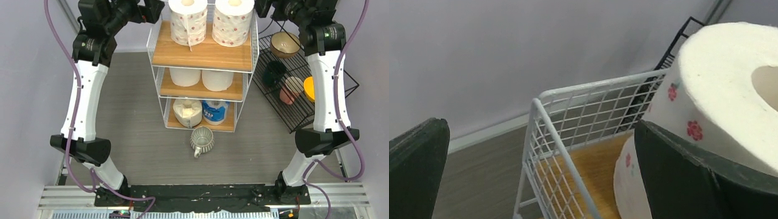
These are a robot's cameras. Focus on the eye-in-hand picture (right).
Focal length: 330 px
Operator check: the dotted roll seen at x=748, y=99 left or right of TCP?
Right
